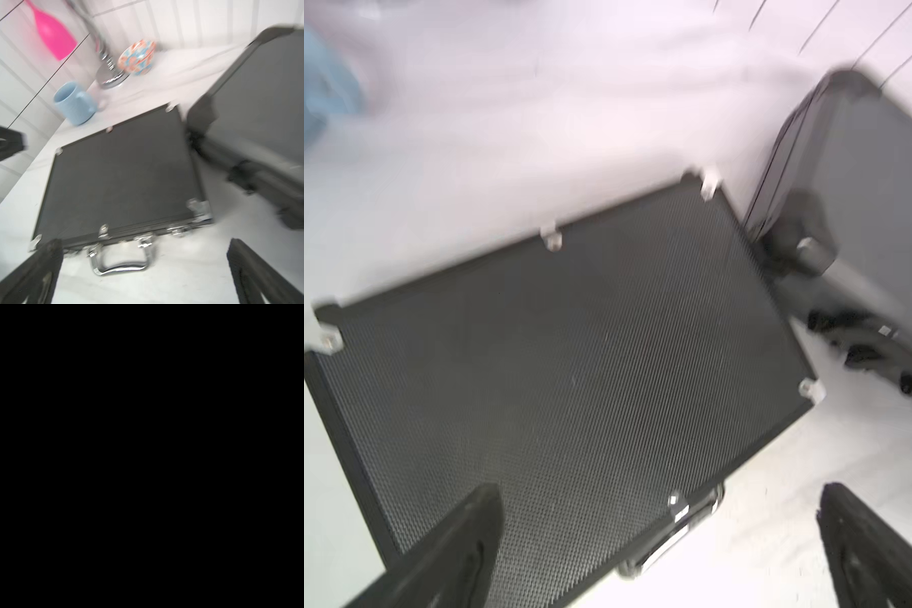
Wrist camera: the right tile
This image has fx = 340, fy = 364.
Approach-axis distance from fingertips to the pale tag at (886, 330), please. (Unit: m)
0.17m ahead.
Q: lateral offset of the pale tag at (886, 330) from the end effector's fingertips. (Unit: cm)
20cm right or so.
